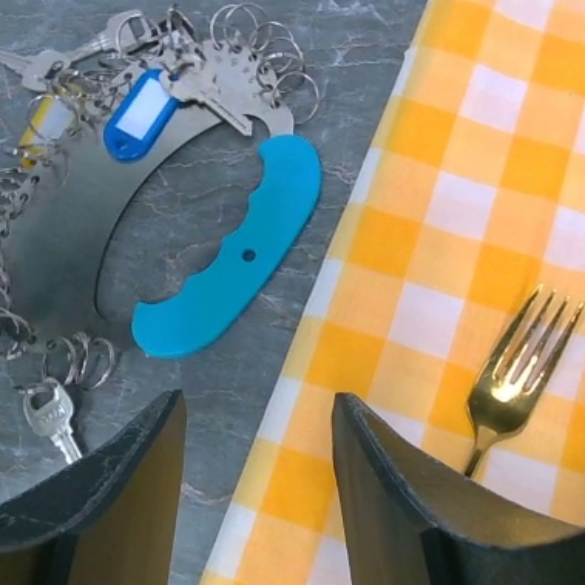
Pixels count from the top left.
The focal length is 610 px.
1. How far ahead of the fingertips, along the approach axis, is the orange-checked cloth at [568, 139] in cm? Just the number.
14.2
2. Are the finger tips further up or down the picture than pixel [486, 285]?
down
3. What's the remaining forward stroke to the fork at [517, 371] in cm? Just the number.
5.4
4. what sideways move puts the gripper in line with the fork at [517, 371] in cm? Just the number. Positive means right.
9.9
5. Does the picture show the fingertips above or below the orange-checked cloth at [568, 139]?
below
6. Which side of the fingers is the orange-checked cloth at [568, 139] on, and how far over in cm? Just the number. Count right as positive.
13.1
